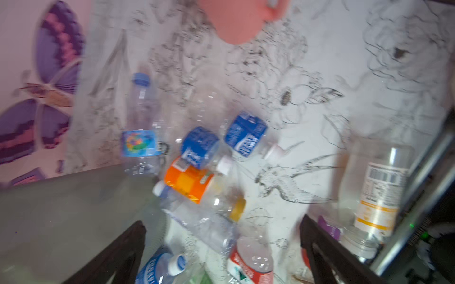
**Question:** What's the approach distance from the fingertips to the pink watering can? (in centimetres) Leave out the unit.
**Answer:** 20.8

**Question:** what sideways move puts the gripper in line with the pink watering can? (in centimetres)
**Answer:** right by 1.8

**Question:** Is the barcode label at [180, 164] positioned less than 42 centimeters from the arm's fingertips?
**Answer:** Yes.

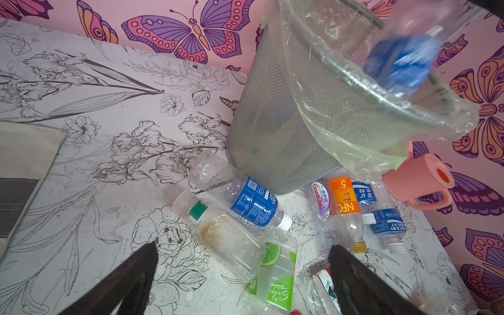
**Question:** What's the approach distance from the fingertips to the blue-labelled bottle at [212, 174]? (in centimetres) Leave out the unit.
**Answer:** 23.2

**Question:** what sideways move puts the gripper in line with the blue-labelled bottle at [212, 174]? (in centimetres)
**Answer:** left by 6.1

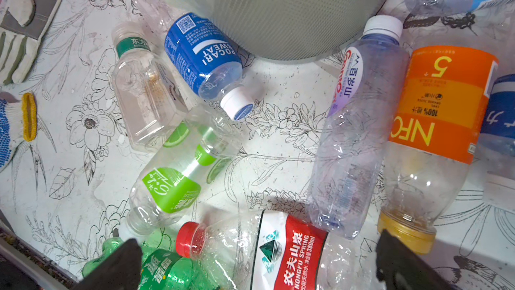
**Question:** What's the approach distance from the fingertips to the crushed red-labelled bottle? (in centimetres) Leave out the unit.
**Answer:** 8.2

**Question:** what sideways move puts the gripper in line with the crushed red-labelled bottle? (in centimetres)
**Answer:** right by 1.5

